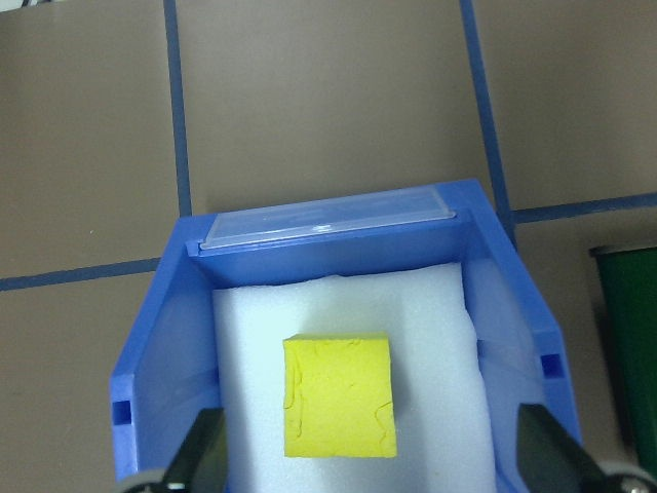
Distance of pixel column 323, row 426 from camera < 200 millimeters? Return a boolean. False
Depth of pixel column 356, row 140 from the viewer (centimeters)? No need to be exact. 36
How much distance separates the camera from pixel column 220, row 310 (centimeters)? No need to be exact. 32
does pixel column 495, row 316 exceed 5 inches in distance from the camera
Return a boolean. True
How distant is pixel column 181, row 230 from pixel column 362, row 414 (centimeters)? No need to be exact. 16
